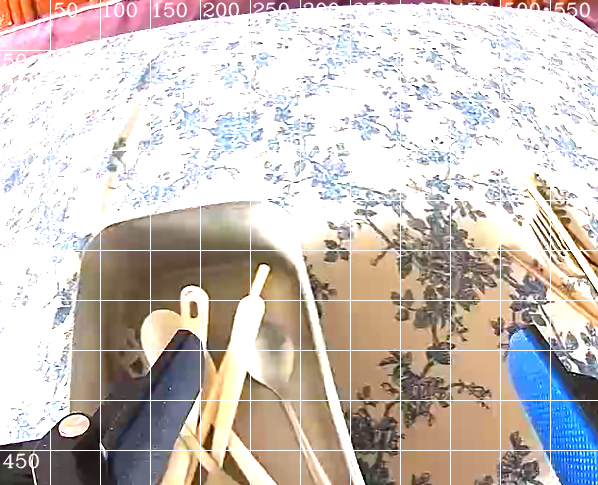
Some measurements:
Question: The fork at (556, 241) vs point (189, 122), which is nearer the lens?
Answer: fork at (556, 241)

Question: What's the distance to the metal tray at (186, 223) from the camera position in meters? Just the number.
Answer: 0.250

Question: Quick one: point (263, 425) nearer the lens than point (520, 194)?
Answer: yes

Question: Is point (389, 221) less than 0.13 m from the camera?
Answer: no

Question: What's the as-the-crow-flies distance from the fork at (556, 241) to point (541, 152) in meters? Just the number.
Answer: 0.108

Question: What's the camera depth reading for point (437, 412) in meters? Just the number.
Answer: 0.216

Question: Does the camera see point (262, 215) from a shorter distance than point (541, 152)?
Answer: yes

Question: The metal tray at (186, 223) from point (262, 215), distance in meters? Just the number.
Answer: 0.044

